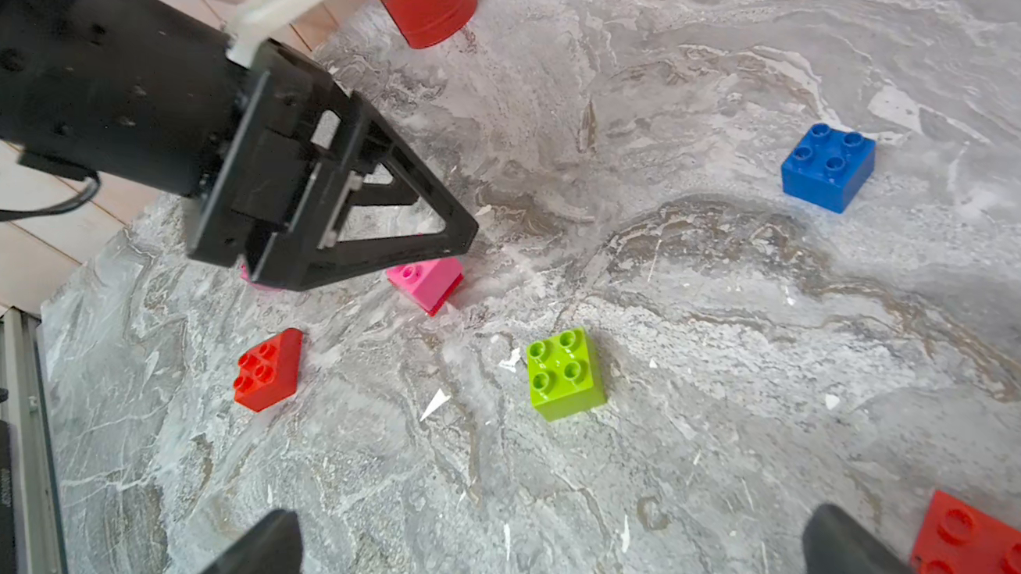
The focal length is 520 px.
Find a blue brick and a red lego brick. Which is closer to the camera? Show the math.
Blue brick: pixel (829, 166), depth ≈ 25.8 cm
Red lego brick: pixel (990, 567), depth ≈ 15.8 cm
Depths: 15.8 < 25.8
Closer: red lego brick
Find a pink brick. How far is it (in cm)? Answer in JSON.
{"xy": [427, 280], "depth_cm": 32.8}
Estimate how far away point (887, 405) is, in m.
0.209
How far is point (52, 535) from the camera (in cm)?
36.3
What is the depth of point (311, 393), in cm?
34.5
